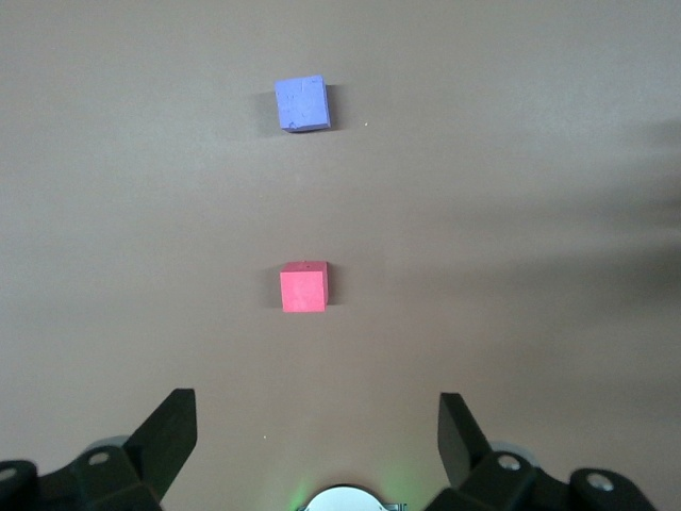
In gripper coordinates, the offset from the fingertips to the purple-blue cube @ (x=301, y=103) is 4.4 centimetres left, 22.8 centimetres up and 37.9 centimetres forward.
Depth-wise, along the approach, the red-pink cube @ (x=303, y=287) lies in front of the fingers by 41.3 centimetres.
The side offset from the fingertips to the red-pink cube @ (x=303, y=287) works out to 4.6 centimetres left.
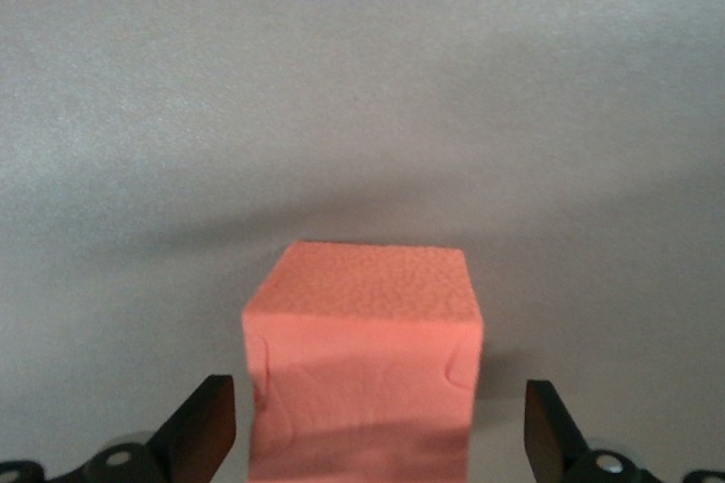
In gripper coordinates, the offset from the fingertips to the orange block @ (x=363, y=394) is 0.1 centimetres left, 2.4 centimetres up and 4.2 centimetres back.
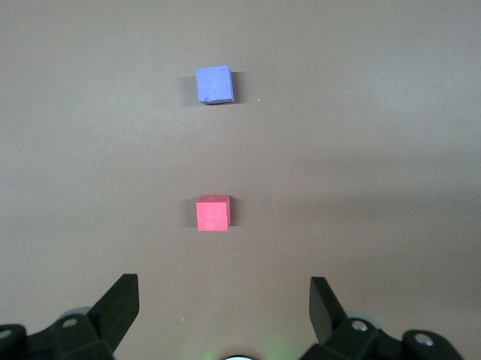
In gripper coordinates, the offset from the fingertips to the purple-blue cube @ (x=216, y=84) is 3.9 centimetres left, 20.9 centimetres up and 38.1 centimetres forward.
